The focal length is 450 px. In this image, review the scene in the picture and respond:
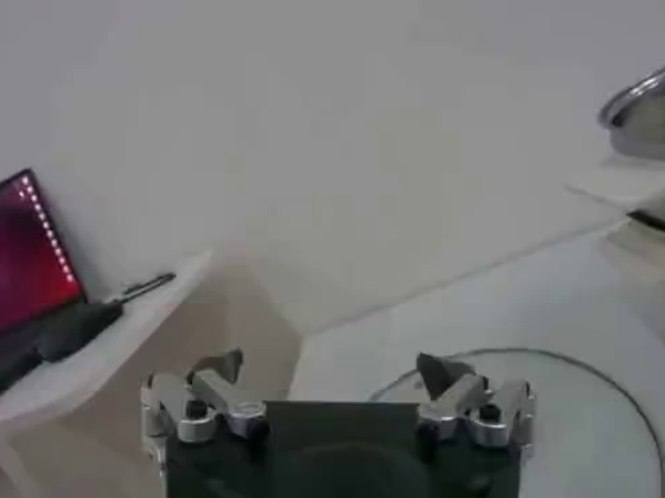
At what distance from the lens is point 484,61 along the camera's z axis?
2.000 ft

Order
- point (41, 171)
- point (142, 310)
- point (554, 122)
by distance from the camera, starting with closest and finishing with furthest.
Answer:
point (142, 310) → point (554, 122) → point (41, 171)

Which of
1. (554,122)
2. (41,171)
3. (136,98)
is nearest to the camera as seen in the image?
(554,122)

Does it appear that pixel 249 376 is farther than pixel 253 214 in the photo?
Yes

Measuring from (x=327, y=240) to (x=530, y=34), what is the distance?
1.306ft

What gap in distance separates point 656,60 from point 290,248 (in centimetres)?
55.5

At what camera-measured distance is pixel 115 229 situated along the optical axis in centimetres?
75.5

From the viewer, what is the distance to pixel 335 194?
2.285 feet

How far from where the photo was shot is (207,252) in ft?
2.472

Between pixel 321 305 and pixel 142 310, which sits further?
pixel 321 305

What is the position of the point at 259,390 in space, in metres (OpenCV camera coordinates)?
(-0.140, 0.269, 0.842)

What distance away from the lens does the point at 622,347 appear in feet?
1.475

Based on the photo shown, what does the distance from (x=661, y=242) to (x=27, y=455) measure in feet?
3.984

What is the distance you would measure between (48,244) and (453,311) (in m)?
0.674

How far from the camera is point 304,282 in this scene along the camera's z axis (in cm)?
75.5

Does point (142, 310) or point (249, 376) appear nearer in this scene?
point (142, 310)

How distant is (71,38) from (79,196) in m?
0.250

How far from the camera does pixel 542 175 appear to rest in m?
0.653

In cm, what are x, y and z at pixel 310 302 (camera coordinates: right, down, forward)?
(-3.8, 9.2, 76.8)

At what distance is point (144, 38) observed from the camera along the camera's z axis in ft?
2.115

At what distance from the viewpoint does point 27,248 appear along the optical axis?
0.743 meters

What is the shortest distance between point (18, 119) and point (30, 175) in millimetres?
91

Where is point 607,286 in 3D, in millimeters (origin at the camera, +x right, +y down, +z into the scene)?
(323, 44, 541)
